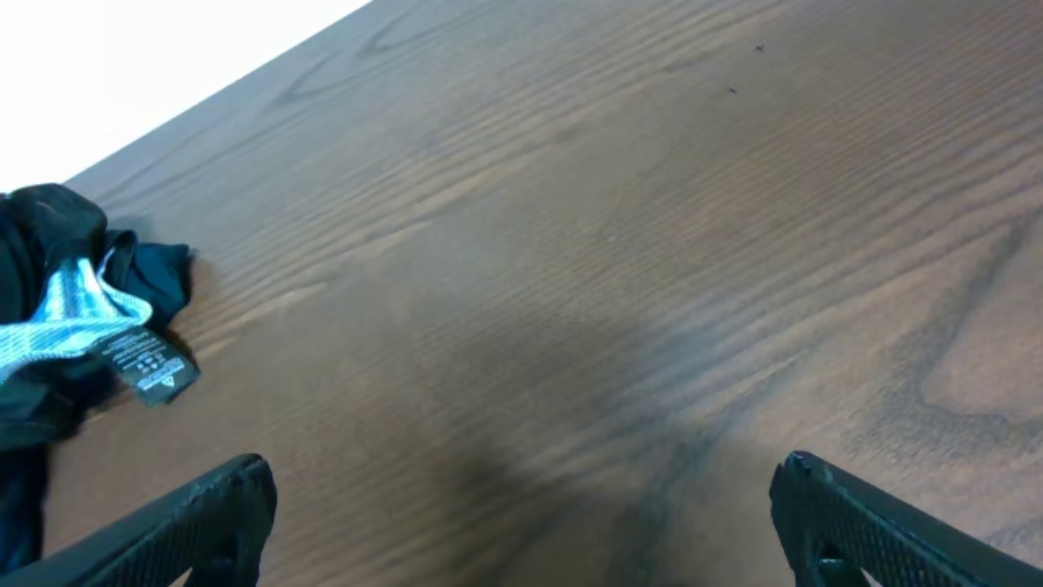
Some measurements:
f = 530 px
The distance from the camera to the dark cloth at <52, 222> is 32.3 centimeters.
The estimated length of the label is 4.9 centimeters.
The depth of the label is 29.0 centimeters.
